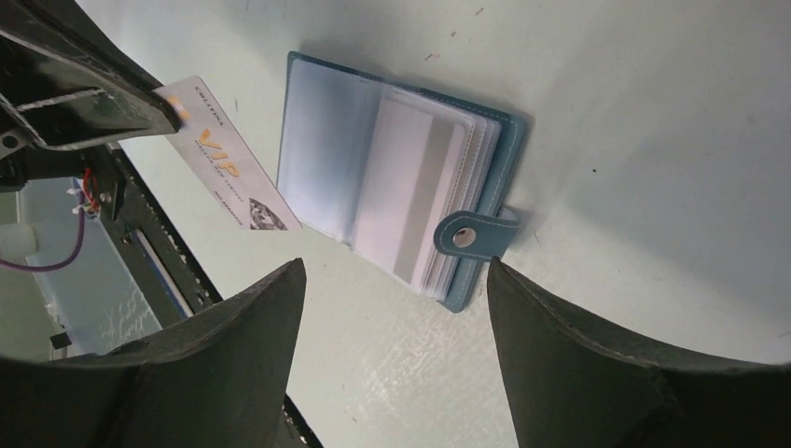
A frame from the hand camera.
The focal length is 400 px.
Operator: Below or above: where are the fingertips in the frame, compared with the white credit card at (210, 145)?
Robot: The fingertips appear below the white credit card at (210, 145) in the frame.
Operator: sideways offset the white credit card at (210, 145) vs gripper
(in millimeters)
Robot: 89mm to the left, roughly.
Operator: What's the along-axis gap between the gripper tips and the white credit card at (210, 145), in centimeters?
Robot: 6.9cm along the approach axis.
